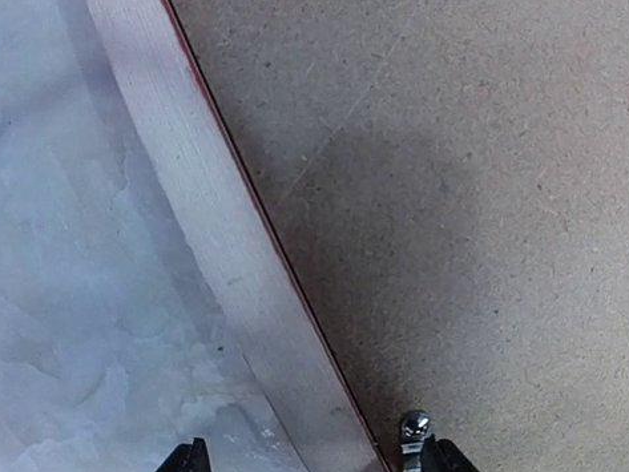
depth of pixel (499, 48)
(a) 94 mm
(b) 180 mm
a

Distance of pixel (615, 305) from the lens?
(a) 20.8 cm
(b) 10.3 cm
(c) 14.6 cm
b

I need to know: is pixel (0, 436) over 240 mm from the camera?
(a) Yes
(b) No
b

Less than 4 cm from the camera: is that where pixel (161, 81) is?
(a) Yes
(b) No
b

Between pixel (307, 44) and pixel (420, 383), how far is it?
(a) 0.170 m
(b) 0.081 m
b

